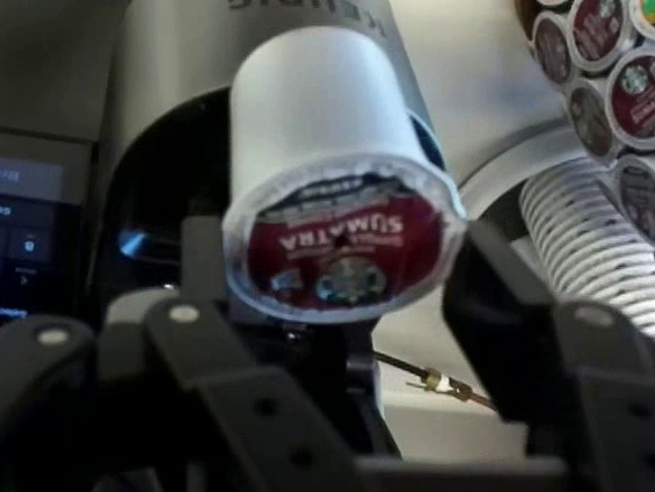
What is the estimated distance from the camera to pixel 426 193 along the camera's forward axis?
15.8 cm

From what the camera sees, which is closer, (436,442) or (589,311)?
(589,311)

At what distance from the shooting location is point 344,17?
0.287 metres

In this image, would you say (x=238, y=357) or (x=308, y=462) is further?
(x=238, y=357)

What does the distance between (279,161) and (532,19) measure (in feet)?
1.506

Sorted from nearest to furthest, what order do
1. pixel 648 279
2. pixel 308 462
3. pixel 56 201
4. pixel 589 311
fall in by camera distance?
1. pixel 308 462
2. pixel 589 311
3. pixel 56 201
4. pixel 648 279

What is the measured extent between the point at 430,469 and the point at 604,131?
0.409 meters

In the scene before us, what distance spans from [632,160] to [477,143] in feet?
0.848

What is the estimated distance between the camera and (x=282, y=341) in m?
0.323

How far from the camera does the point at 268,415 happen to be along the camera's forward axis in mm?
97

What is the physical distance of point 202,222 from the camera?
0.522ft

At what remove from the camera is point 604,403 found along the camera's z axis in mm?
106

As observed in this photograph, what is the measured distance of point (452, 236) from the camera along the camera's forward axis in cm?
16.6

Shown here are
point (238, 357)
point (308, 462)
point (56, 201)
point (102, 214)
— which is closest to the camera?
point (308, 462)

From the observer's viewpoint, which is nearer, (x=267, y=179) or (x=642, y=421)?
(x=642, y=421)

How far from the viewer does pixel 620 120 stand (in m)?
0.456

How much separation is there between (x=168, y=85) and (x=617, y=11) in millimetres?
288

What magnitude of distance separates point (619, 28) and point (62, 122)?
0.953ft

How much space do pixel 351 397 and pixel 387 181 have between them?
18.1 centimetres

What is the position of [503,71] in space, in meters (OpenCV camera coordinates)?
(0.127, -0.130, 0.651)

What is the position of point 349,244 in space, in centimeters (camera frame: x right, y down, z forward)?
(0.4, 0.0, 16.4)

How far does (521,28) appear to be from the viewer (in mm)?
624

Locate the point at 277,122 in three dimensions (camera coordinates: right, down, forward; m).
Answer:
(-0.010, -0.024, 0.163)
